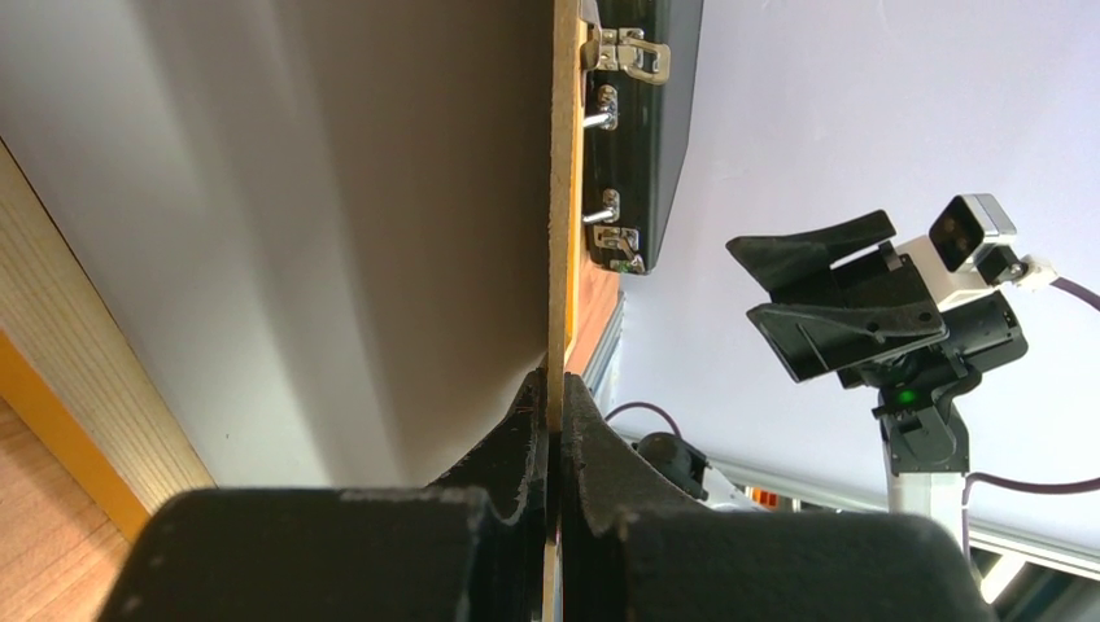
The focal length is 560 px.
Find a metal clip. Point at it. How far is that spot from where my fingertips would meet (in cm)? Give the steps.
Where the fingertips would meet: at (555, 382), depth ≈ 14.9 cm
Metal clip: at (624, 46), depth ≈ 35.5 cm
Ahead = object depth − fingertip depth = 35.5 − 14.9 = 20.6 cm
Right of the fingertips ≈ 4.2 cm
Down from the fingertips ≈ -19.0 cm
Total distance = √(ahead² + right² + down²) = √(20.6² + 4.2² + (-19.0)²) = 28.3 cm
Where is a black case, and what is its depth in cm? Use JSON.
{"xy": [636, 152], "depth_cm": 43.0}
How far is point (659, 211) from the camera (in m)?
0.51
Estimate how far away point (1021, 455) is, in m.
0.79
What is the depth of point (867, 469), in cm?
89.1
